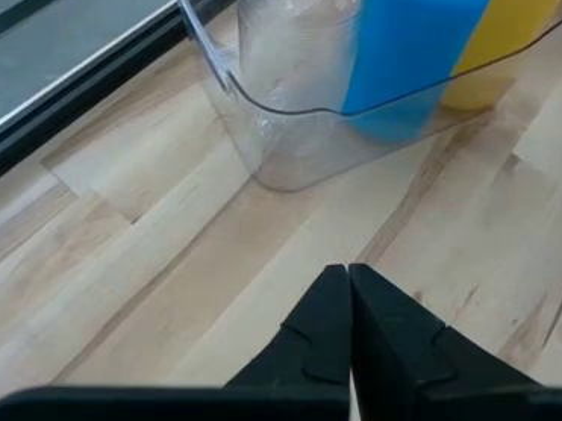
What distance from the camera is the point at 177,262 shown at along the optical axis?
326mm

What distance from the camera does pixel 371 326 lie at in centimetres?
7.9

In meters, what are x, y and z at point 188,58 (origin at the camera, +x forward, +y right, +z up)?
(0.404, -0.076, 0.126)

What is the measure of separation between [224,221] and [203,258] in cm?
3.0

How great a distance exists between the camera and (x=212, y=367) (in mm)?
299

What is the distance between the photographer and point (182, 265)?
32.6 centimetres

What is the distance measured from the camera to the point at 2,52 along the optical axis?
57.09 inches

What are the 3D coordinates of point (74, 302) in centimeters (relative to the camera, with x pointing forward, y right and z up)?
(31.3, -12.8, -5.7)

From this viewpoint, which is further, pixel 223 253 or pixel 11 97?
pixel 11 97

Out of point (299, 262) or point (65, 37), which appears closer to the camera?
point (299, 262)

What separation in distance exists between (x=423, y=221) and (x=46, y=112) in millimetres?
281

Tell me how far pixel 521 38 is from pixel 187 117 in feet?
0.802

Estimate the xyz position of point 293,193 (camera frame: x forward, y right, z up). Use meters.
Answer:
(0.353, 0.009, 0.013)

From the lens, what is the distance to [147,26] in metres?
0.397

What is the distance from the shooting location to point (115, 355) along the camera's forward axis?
300 millimetres

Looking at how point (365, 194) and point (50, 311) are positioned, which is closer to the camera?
point (50, 311)

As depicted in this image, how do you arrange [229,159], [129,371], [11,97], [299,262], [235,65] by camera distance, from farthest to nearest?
[11,97] → [235,65] → [229,159] → [299,262] → [129,371]

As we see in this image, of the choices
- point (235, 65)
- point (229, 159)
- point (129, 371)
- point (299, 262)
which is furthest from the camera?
point (235, 65)

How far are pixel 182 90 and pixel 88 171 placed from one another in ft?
0.317

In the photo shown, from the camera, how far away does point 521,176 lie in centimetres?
36.9

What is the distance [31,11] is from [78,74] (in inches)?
55.40

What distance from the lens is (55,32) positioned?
1495 mm

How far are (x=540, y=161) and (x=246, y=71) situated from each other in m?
0.243
